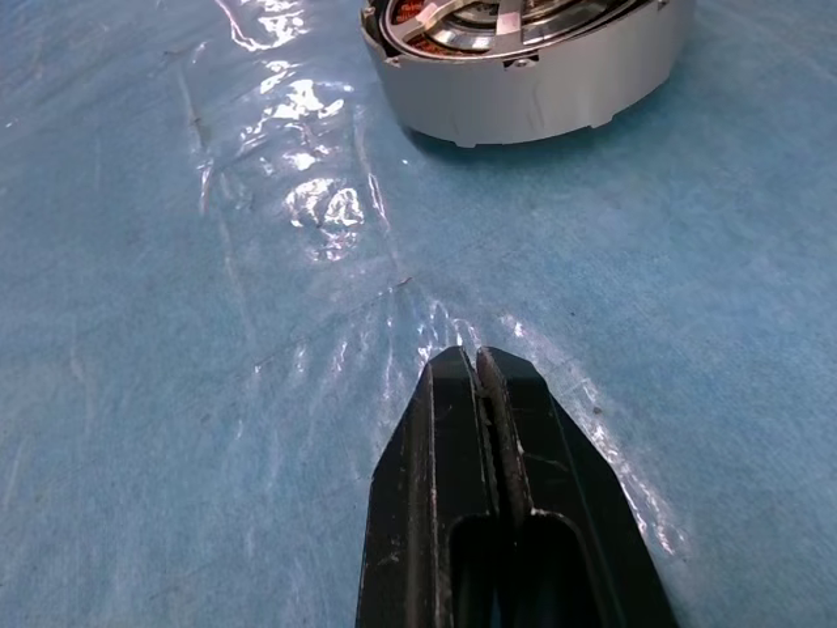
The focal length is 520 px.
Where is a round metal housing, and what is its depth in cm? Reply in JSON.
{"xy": [484, 71], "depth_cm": 12.9}
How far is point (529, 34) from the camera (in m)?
0.130
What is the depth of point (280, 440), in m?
0.118
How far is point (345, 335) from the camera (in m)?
0.129
